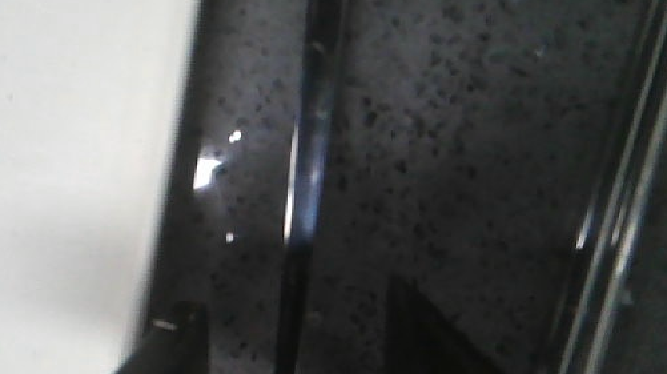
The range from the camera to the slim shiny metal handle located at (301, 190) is 13.6 cm.
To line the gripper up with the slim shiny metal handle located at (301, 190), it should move 0.0 cm left and 1.9 cm up.
